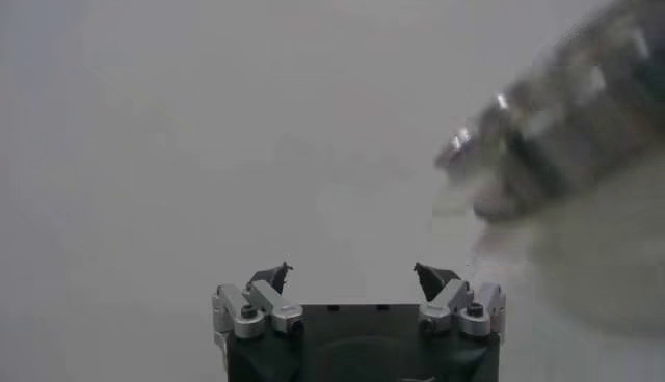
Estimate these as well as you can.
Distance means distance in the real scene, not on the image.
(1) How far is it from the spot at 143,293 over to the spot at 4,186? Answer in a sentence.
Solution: A string stretched from the spot at 143,293 to the spot at 4,186 would measure 321 millimetres.
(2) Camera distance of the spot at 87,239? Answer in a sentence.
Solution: The depth of the spot at 87,239 is 635 millimetres.
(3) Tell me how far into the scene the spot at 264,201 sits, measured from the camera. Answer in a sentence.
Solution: The range from the camera to the spot at 264,201 is 657 millimetres.
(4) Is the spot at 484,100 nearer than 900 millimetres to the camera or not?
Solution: yep
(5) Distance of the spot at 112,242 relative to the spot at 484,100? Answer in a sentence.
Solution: distance from the spot at 484,100 to the spot at 112,242 is roughly 769 millimetres
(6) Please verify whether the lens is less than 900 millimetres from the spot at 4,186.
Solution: yep
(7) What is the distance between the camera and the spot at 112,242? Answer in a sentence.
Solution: The spot at 112,242 is at a depth of 638 millimetres.
